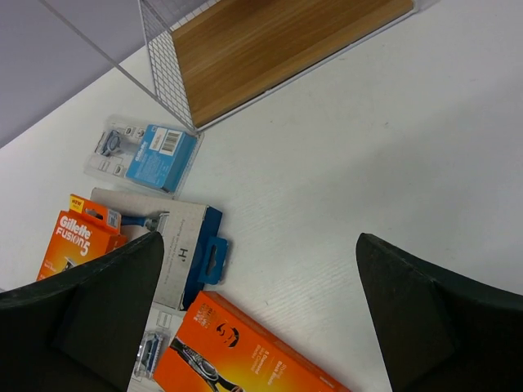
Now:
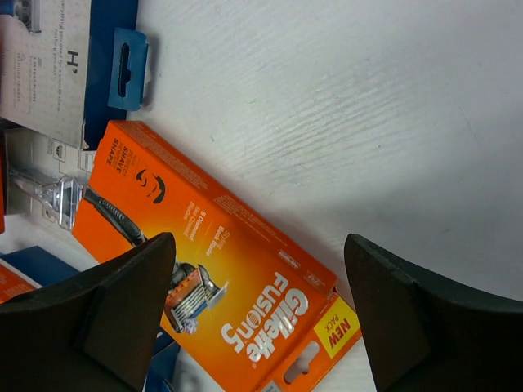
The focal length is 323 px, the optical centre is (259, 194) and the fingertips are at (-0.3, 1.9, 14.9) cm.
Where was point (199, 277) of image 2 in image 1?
out of view
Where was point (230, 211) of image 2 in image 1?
[284, 350]
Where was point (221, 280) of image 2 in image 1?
out of view
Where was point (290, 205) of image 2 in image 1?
[322, 346]
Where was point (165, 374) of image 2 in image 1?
out of view
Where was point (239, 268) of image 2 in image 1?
[293, 391]
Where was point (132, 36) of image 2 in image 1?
[219, 240]
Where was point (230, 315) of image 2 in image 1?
out of view
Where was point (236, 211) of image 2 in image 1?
[288, 351]
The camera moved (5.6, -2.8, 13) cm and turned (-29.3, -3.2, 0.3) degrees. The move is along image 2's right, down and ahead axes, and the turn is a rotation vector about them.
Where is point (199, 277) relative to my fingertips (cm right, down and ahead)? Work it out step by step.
Match in image 1: out of view, so can't triangulate
Depth ~ 19.6 cm
Right of the camera = (x - centre x) * depth / focal length = (199 - 259) * 19.6 / 323 = -3.6 cm
Down from the camera = (y - centre y) * depth / focal length = (277 - 194) * 19.6 / 323 = 5.0 cm
Offset = (right, down, depth) - fingertips = (-3.6, 5.0, 19.6) - (-0.3, 1.9, 14.9) = (-3.3, 3.1, 4.7) cm
Would closing now pinch that exact spot? no
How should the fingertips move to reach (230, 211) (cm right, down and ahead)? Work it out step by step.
Match in image 1: (284, 350)
Lens distortion: small
Corrected for the turn = (284, 350) rotated by (29.3, 3.2, -0.3) degrees = (300, 174)
Shift in x = 300 - 230 = 70 px
Pixels from centre = 300 - 259 = 41 px
Depth = (focal length * move right - pixels from centre * move ahead) / shift = (323 * 5.6 - 41 * 13) / 70 = (1808.8 - 533) / 70 = 1275.8 / 70 = 18.2 cm
Right of the camera = (x - centre x) * depth / focal length = (230 - 259) * 18.2 / 323 = -1.6 cm
Down from the camera = (y - centre y) * depth / focal length = (211 - 194) * 18.2 / 323 = 1.0 cm
Offset = (right, down, depth) - fingertips = (-1.6, 1.0, 18.2) - (-0.3, 1.9, 14.9) = (-1.3, -0.9, 3.3) cm
Would closing now pinch that exact spot? no
